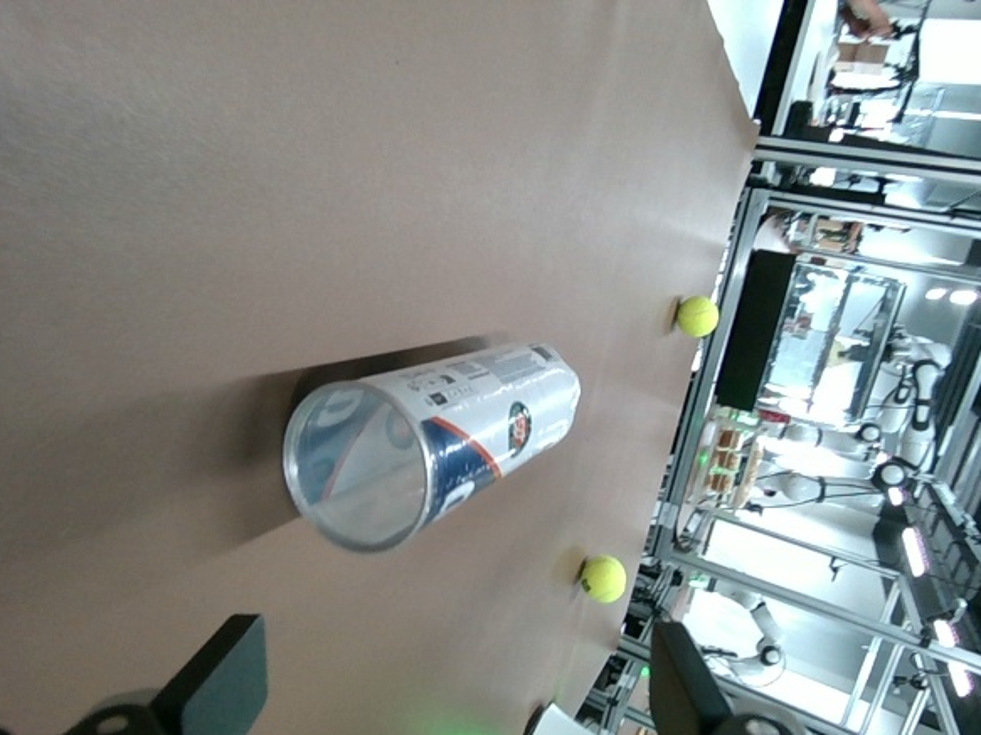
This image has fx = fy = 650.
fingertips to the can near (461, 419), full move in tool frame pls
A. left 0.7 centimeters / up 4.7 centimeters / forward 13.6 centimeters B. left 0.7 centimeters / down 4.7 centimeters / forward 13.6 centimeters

A.

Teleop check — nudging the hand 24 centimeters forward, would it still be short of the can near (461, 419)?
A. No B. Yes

A.

